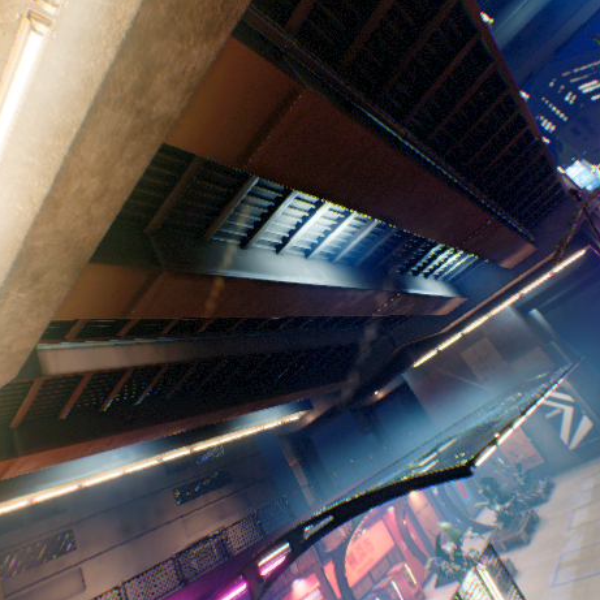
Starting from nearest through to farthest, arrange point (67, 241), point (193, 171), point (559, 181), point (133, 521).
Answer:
point (67, 241) → point (193, 171) → point (559, 181) → point (133, 521)

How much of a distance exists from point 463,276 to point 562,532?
16.1 m

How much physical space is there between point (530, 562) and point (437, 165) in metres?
20.7

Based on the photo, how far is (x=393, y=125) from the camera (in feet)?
35.3

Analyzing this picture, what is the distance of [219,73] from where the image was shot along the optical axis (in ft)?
21.8

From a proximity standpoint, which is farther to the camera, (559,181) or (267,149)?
(559,181)

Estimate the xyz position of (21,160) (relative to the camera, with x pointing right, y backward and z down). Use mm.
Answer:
(-3255, -4736, -1632)

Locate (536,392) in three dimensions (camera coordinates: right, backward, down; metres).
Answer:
(12.53, -22.56, 4.86)

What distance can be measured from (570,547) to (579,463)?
1588 cm

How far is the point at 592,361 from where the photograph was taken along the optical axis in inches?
2866

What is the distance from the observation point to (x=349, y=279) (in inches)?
706

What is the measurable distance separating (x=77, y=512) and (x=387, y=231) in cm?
3487

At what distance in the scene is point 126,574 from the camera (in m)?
34.6

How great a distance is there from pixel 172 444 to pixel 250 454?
86.1 feet

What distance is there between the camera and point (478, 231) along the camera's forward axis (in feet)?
63.3

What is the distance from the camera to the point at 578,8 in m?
35.7

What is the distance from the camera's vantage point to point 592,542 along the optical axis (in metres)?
20.2

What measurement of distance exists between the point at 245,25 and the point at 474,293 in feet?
86.7

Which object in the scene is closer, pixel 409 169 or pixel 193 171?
pixel 193 171

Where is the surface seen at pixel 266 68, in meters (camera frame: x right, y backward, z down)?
(-0.58, -6.97, -3.95)

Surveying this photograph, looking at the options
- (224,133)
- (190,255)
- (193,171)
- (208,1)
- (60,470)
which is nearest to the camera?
(208,1)

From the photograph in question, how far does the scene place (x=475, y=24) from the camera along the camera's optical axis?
34.6ft

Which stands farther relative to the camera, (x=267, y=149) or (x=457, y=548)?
(x=457, y=548)
